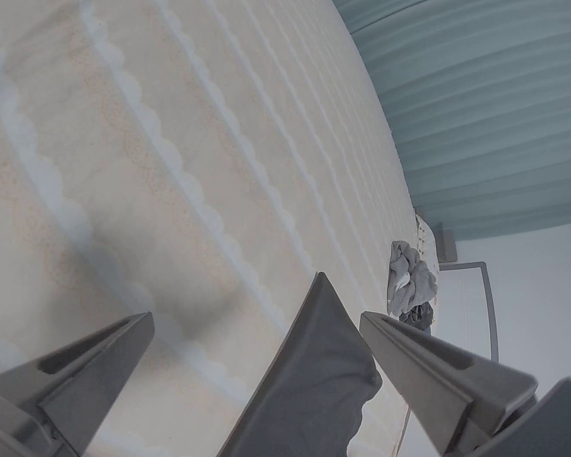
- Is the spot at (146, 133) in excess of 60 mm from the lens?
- yes
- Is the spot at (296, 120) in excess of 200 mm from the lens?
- yes
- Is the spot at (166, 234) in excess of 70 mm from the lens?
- yes
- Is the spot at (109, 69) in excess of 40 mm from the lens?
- yes
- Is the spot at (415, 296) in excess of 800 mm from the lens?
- no
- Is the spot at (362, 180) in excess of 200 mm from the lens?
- yes
